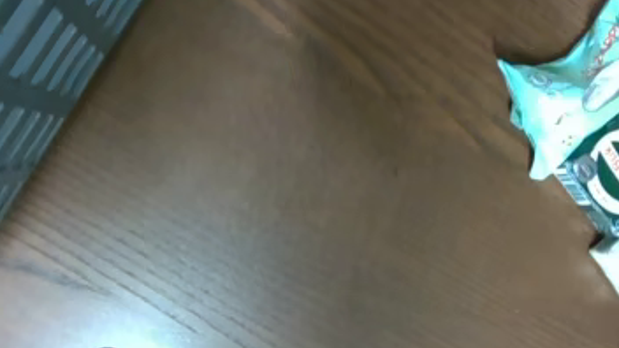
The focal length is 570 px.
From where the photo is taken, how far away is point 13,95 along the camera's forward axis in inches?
9.71

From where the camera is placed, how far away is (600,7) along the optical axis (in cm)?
37.2

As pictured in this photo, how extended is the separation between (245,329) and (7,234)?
0.140 m

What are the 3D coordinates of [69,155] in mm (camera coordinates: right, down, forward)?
(-132, -10, 345)

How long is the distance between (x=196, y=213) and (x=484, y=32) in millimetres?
216

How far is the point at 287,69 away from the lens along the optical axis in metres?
0.356

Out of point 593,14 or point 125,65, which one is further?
point 593,14

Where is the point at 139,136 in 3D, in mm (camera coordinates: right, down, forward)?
(-95, -22, 349)

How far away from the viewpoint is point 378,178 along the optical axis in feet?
1.177

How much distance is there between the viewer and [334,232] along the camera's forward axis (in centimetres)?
35.7

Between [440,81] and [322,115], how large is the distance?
0.080 meters

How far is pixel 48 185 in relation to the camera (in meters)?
0.344

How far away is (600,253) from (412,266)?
12.8 cm

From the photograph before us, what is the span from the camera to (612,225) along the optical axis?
0.351 meters

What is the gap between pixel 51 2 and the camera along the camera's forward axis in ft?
0.744

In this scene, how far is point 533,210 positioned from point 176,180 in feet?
0.747

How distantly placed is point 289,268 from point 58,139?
14.8cm

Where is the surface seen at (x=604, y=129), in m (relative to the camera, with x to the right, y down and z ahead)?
(0.191, -0.030, 0.347)

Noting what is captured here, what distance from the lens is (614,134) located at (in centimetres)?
34.7
